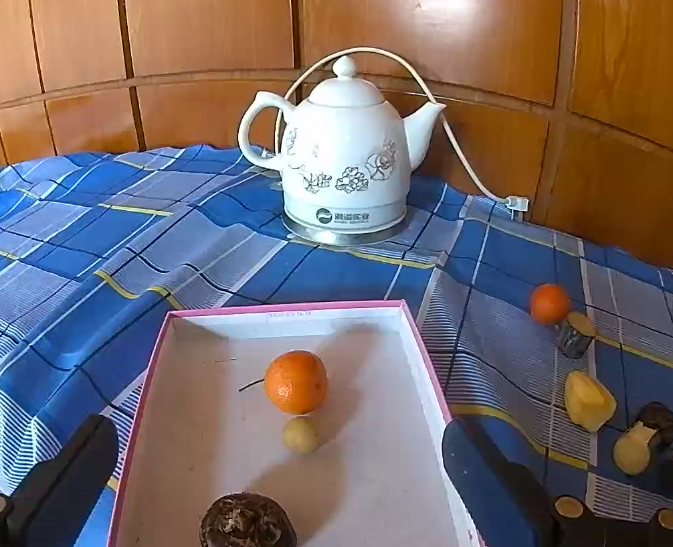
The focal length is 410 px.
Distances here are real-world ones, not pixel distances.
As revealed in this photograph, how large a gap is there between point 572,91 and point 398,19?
25.1 centimetres

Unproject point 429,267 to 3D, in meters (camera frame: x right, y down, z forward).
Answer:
(0.092, -0.006, 0.400)

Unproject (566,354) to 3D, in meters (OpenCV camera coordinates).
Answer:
(0.208, 0.067, 0.320)

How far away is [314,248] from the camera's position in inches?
17.33

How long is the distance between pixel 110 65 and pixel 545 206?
2.796 ft

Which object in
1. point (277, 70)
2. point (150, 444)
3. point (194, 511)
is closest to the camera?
point (194, 511)

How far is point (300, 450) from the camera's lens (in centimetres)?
22.5

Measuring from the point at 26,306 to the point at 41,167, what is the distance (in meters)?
0.490

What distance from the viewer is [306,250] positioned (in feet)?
1.432

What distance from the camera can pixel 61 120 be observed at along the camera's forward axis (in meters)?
0.827

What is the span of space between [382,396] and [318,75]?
48.7 cm

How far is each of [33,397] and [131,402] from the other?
9.0 cm

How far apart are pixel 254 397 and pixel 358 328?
10.0cm

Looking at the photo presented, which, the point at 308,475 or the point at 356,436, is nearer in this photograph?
the point at 308,475

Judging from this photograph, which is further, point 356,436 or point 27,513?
point 356,436

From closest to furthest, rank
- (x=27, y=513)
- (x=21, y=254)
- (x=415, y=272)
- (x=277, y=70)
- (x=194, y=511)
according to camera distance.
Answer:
(x=27, y=513) → (x=194, y=511) → (x=415, y=272) → (x=21, y=254) → (x=277, y=70)

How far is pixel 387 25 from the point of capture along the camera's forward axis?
1.620ft

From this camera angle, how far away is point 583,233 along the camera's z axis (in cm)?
52.7

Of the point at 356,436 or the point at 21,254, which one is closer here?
the point at 356,436

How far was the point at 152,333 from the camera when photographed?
0.310 m

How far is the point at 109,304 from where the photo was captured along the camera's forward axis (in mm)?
343

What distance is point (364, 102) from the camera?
0.404 metres

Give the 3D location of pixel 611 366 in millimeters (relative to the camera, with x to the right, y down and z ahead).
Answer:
(257, 79, 311)
